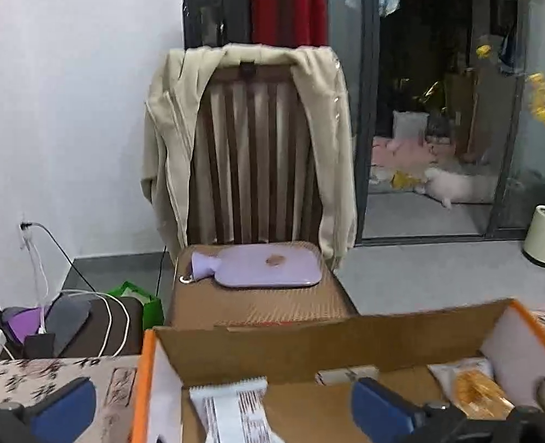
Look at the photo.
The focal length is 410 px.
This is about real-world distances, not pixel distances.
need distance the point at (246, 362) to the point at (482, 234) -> 227.3 centimetres
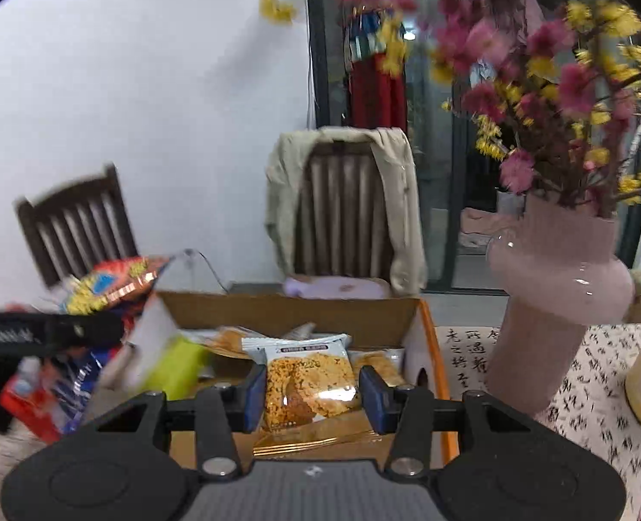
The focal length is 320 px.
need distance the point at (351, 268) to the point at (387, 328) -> 82.3 centimetres
